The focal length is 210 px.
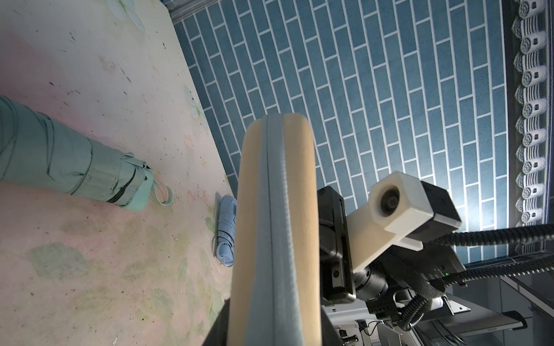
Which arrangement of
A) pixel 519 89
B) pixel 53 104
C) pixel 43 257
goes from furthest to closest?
pixel 519 89, pixel 53 104, pixel 43 257

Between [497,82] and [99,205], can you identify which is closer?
[99,205]

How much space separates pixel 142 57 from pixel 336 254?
0.460 m

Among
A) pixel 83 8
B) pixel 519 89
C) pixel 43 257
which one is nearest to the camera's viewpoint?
pixel 43 257

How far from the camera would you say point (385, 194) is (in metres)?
0.159

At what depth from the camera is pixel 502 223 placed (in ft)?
2.261

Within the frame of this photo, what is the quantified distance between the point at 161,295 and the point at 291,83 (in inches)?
23.32

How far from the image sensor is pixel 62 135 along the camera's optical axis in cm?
18.1

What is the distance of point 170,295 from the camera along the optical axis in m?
0.296

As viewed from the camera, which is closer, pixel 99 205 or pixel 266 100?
pixel 99 205

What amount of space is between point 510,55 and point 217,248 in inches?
35.10

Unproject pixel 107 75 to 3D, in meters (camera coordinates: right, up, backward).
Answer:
(-0.244, 0.130, -0.299)

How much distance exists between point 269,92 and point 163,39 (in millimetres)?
296

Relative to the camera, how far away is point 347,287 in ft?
0.537

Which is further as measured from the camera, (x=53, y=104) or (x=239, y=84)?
(x=239, y=84)

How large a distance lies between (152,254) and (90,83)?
0.750 feet

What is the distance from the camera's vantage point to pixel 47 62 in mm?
225

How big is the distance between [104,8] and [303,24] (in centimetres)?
46.9

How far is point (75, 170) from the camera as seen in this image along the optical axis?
0.188 m

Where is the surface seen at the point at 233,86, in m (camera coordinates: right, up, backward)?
(-0.139, 0.252, -0.661)

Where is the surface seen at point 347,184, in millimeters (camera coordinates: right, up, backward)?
(234, -41, -699)

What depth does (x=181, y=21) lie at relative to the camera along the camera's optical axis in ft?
2.068

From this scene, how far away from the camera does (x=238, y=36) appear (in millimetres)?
631
